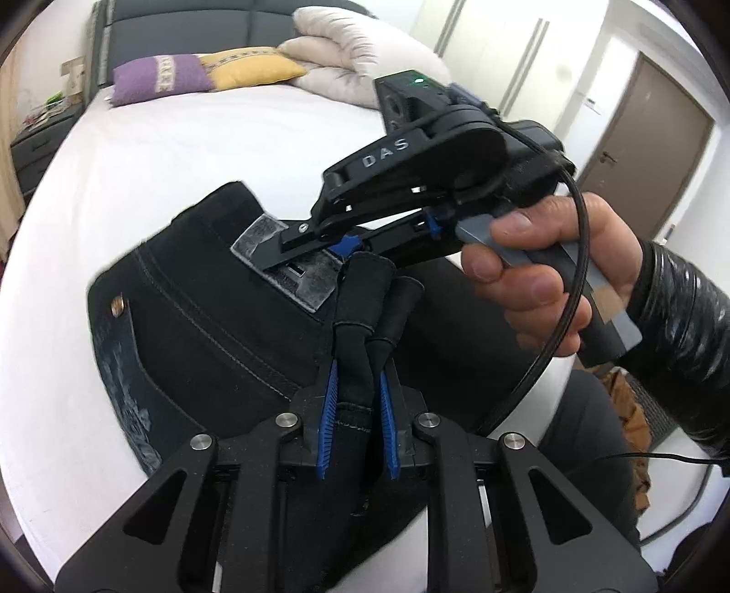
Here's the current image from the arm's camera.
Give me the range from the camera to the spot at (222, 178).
It's 14.5 in away.

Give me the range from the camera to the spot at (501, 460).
It's 2.4 in away.

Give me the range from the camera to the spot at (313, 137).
It's 22.3 in away.

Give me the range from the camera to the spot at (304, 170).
It's 17.4 in away.

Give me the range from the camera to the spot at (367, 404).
It's 4.1 in away.

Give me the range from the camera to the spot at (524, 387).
It's 3.7 in away.

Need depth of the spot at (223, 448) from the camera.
It's 2.7 in away.

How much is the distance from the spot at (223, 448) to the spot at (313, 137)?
My estimate is 25.3 in.

